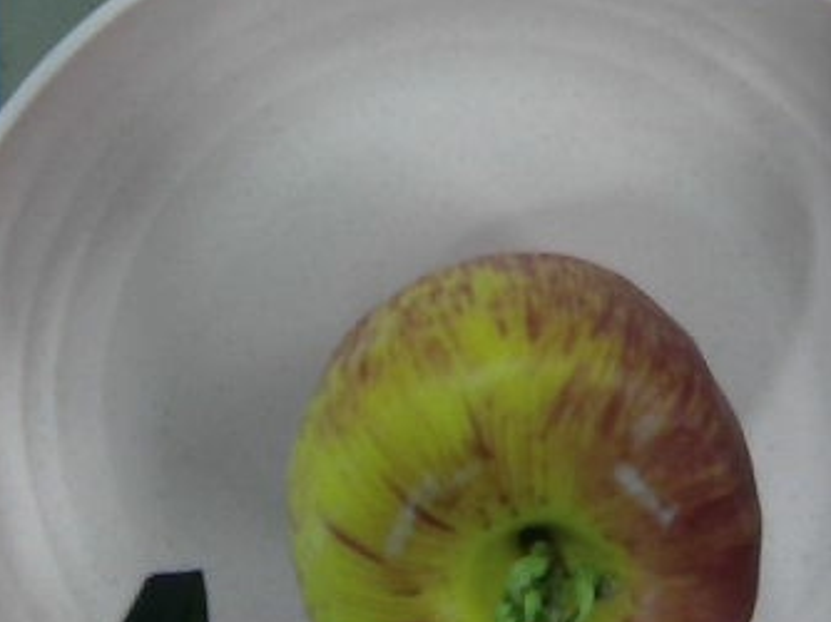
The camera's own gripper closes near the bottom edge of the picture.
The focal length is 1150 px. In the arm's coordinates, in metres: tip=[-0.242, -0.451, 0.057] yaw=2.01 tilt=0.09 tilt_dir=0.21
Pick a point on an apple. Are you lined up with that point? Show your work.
Apple: at (523, 501)
Going straight down, the gripper lands at: (551, 593)
Gap right in the image: about -0.004 m
Gap up in the image: about 0.018 m
Image right, in the arm's axes = (cos(yaw), sin(yaw)) = (cos(2.01), sin(2.01)) = (-0.425, 0.905)
Image up, in the arm's axes = (-sin(yaw), cos(yaw)) = (-0.905, -0.425)
Move = gap right * image right + gap up * image up = -0.004 * (-0.425, 0.905) + 0.018 * (-0.905, -0.425) = (-0.015, -0.011) m
New position = tip + move = (-0.242, -0.451) + (-0.015, -0.011) = (-0.257, -0.462) m
Length of the move = sqrt((-0.015)^2 + (-0.011)^2) = 0.019 m
Lined up (within 0.02 m)? 0.019 < 0.02, so yes
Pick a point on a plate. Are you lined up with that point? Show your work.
Plate: at (396, 78)
Going straight down, the gripper lands at: (551, 593)
Gap right in the image: about -0.024 m
Gap up in the image: about 0.067 m
Image right, in the arm's axes = (cos(yaw), sin(yaw)) = (cos(2.01), sin(2.01)) = (-0.425, 0.905)
Image up, in the arm's axes = (-sin(yaw), cos(yaw)) = (-0.905, -0.425)
Move = gap right * image right + gap up * image up = -0.024 * (-0.425, 0.905) + 0.067 * (-0.905, -0.425) = (-0.050, -0.050) m
New position = tip + move = (-0.242, -0.451) + (-0.050, -0.050) = (-0.292, -0.501) m
Length of the move = sqrt((-0.050)^2 + (-0.050)^2) = 0.071 m
Lined up (within 0.02 m)? 0.071 >= 0.02, so no
